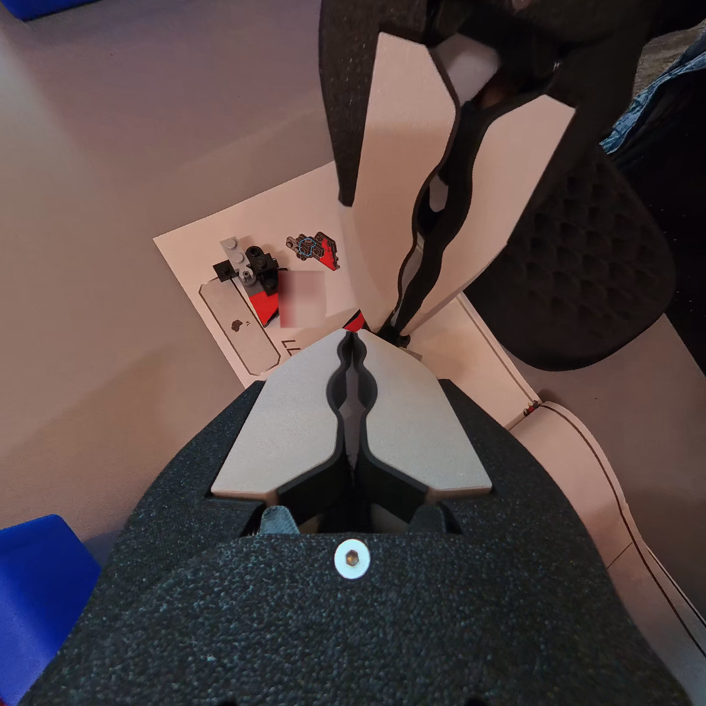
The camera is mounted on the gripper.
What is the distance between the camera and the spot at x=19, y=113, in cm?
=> 15.4 cm
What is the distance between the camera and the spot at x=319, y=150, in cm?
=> 17.5 cm
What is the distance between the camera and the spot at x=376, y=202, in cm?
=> 9.5 cm
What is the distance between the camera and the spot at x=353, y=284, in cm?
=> 11.7 cm
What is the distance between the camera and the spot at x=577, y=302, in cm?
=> 15.8 cm
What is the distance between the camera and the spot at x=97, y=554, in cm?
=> 12.1 cm
